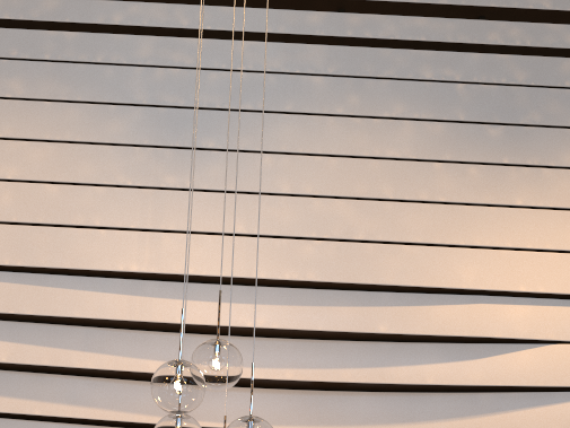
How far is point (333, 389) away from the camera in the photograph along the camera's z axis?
3931mm

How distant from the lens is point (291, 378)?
3819mm

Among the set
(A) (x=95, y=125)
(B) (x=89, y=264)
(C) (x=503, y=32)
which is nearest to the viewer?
(B) (x=89, y=264)

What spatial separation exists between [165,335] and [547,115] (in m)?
1.78

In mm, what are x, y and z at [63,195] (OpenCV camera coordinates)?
(-863, -72, 3917)

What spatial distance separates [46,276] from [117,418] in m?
0.62

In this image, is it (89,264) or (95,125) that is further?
(95,125)

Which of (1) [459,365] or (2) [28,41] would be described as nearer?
(1) [459,365]

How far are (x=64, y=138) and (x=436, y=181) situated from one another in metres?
1.48

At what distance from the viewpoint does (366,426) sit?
3.84 meters

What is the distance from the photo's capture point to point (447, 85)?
4261 mm

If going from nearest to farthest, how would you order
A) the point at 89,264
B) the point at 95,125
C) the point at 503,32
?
the point at 89,264 < the point at 95,125 < the point at 503,32

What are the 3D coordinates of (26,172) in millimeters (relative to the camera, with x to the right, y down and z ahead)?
(-1016, -165, 3950)

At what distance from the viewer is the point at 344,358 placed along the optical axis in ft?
12.7

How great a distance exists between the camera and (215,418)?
3826 mm

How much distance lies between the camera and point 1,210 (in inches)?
152

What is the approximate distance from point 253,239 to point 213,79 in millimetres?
716

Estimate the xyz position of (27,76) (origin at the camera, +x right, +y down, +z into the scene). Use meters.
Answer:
(-1.04, -0.55, 4.13)

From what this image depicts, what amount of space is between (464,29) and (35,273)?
2030 mm

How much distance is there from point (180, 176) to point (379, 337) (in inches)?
39.6

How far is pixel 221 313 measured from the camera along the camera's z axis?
151 inches

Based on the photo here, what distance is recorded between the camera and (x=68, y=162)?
3.98 m

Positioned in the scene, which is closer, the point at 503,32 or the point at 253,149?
the point at 253,149
